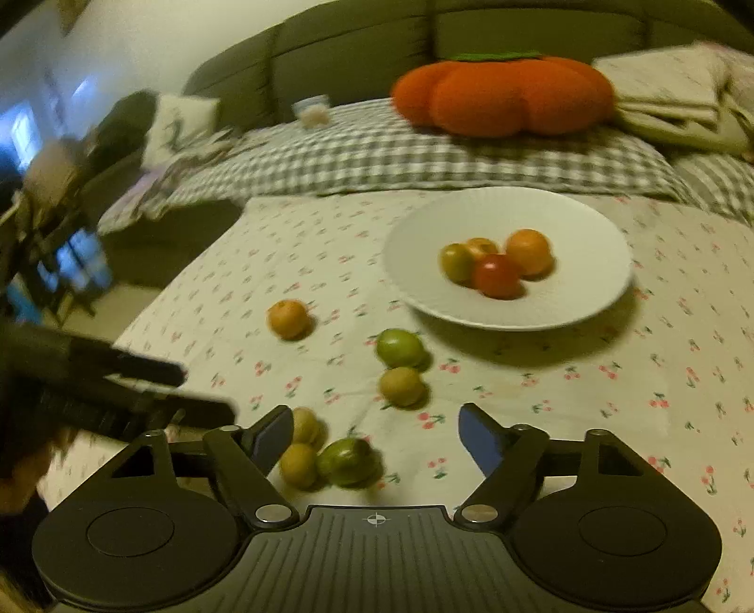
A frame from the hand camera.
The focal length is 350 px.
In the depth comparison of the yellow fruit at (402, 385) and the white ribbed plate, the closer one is the yellow fruit.
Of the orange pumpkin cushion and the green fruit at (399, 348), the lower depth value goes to the green fruit.
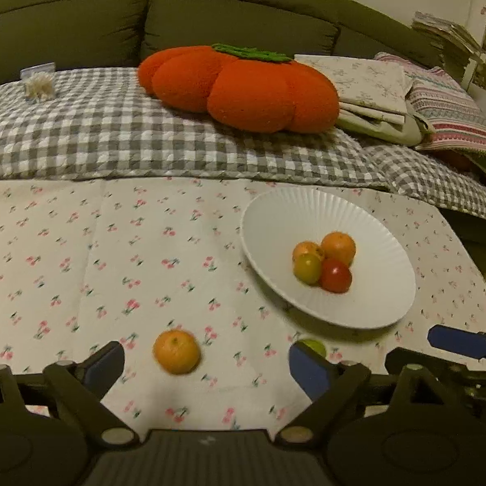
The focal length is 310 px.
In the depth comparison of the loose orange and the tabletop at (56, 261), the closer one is the loose orange.
